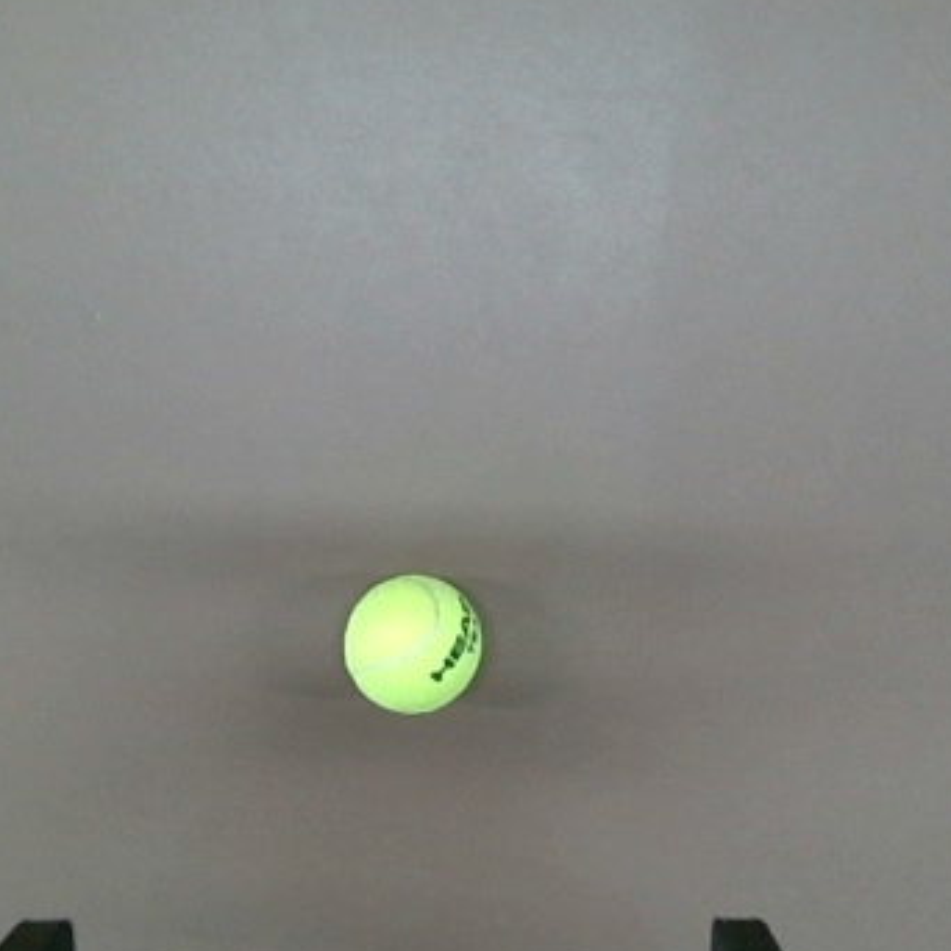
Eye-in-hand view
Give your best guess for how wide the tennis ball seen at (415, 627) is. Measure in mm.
62 mm

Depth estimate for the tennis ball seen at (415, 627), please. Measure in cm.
48.5 cm

